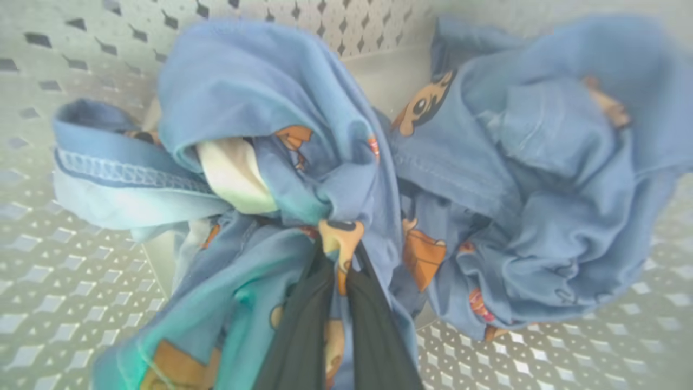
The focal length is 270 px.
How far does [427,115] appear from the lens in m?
0.127

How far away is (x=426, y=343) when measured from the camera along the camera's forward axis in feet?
0.613

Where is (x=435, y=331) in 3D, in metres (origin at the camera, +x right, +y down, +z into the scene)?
(0.064, 0.099, 0.187)

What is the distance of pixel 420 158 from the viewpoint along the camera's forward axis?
4.98 inches

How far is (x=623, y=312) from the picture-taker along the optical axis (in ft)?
0.401

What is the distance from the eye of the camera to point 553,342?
138mm

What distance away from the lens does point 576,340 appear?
5.18 inches

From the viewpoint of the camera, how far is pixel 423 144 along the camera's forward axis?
4.96 inches

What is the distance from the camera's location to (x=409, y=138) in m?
0.131

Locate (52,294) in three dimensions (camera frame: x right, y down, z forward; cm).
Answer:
(-11.0, 3.9, 9.6)

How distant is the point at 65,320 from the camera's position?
0.097 m

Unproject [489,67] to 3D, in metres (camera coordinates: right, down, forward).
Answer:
(0.060, -0.052, 0.110)
